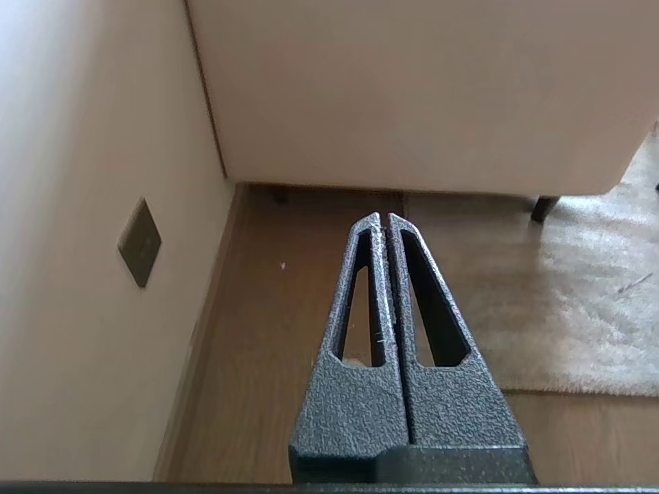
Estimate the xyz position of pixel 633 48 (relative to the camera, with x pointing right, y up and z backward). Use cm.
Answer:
(49.5, 32.3, -71.1)

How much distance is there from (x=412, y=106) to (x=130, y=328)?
58.8 cm

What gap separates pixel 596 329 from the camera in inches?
35.33

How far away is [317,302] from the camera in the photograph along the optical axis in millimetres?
943

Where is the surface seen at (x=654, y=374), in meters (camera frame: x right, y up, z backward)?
(0.627, -0.246, -0.832)

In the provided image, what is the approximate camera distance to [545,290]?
3.145ft

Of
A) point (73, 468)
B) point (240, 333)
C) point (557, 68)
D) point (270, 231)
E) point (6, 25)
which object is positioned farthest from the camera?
point (270, 231)

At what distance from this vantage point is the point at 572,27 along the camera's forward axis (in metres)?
0.692

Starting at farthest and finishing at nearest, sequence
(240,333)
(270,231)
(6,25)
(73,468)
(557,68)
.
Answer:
(270,231)
(240,333)
(557,68)
(73,468)
(6,25)

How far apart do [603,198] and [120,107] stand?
1.155m

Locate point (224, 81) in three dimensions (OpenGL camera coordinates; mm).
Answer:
(-183, 289, -795)

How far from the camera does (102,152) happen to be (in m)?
0.474

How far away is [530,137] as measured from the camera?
2.783ft

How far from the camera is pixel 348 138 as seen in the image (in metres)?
0.871

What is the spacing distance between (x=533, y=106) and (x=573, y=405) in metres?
0.555

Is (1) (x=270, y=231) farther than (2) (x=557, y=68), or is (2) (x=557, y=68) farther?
(1) (x=270, y=231)

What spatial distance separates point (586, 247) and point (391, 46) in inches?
26.90

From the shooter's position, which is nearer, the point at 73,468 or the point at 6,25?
the point at 6,25

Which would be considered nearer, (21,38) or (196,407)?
(21,38)

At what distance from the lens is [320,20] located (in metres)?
0.705

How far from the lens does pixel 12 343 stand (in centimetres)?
35.7

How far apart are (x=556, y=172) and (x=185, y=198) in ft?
2.381

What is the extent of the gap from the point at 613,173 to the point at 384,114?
0.500m
